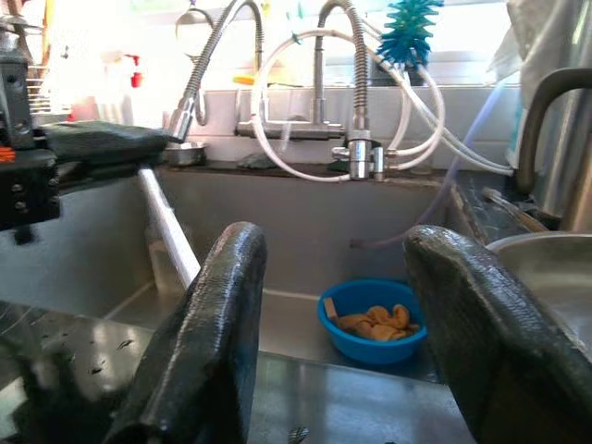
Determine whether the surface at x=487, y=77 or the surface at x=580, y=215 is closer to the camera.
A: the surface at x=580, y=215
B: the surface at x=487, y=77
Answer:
A
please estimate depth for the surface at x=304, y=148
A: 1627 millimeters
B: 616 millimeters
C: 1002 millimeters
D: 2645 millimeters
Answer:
B
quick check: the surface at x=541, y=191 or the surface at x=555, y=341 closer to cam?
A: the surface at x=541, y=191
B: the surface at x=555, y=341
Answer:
B
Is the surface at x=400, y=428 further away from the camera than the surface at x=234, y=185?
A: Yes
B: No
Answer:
B
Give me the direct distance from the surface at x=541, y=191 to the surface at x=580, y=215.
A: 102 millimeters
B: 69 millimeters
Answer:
B
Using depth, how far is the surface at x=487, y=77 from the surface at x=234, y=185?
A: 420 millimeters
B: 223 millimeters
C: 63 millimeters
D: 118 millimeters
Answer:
A
